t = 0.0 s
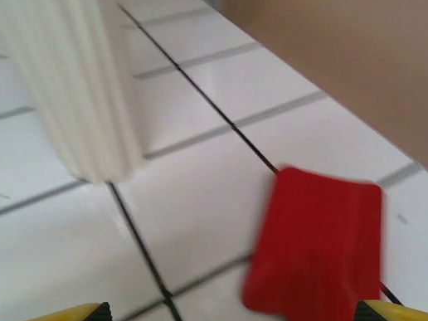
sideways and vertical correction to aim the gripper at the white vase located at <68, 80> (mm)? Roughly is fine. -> 78mm to the left, 54mm up
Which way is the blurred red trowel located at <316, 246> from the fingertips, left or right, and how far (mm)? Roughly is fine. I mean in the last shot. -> 46mm to the right
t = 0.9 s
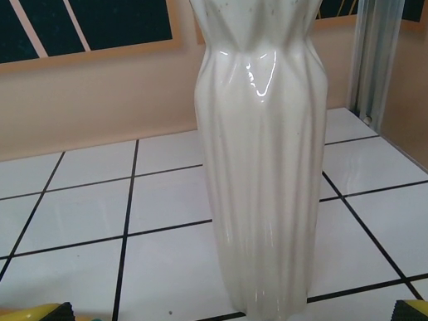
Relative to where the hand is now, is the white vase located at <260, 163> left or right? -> right
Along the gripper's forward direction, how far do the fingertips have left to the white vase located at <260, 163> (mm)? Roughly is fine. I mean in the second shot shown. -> 63mm
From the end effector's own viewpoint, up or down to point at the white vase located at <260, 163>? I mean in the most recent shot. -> up
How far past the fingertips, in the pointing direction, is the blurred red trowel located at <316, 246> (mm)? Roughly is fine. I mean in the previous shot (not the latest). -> 77mm
